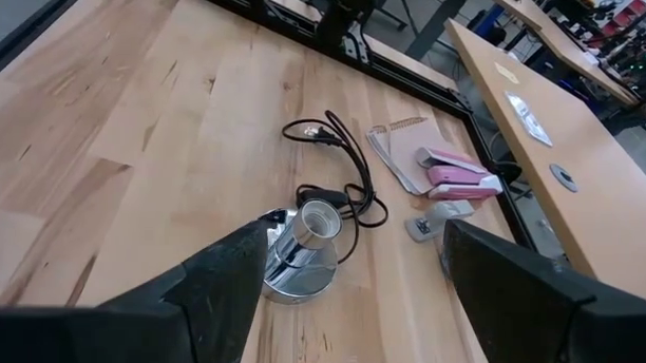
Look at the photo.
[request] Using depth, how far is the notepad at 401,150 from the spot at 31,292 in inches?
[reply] 19 inches
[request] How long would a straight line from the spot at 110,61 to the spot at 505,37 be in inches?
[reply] 140 inches
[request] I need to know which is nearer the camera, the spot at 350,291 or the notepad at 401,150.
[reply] the spot at 350,291
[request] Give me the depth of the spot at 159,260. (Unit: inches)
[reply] 12 inches
